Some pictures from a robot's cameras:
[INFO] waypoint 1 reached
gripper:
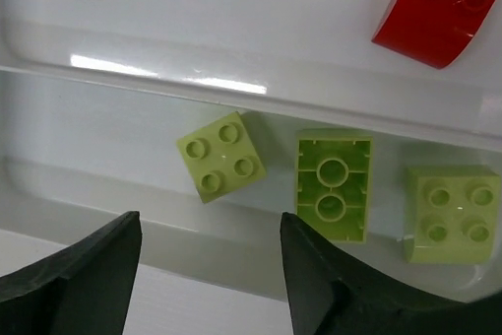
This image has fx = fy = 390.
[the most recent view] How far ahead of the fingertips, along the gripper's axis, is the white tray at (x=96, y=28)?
Approximately 0.094 m.
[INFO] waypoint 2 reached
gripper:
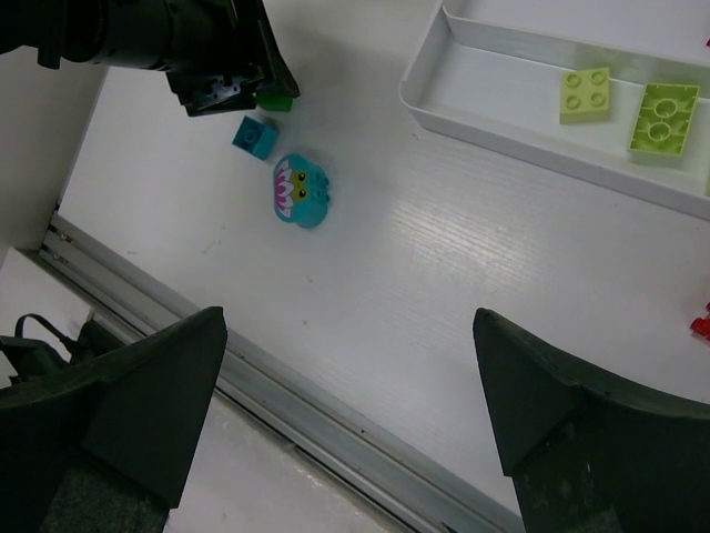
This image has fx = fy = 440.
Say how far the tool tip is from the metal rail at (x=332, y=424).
Approximately 0.276 m.
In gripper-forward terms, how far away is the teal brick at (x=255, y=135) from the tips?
Approximately 0.284 m.
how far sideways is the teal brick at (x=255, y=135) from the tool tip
Left by 0.102 m.
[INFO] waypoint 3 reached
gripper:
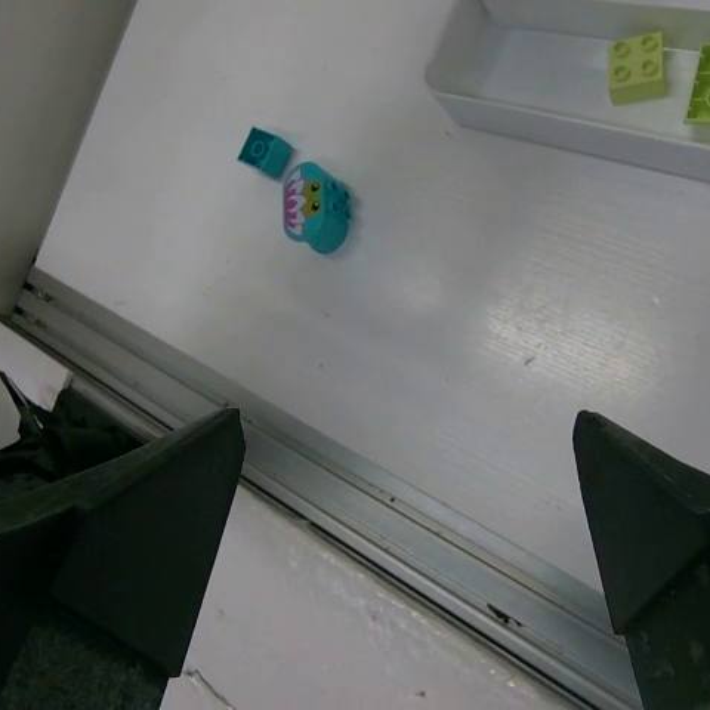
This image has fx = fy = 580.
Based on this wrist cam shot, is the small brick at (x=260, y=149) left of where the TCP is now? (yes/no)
Yes.
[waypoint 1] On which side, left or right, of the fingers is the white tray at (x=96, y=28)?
Left.
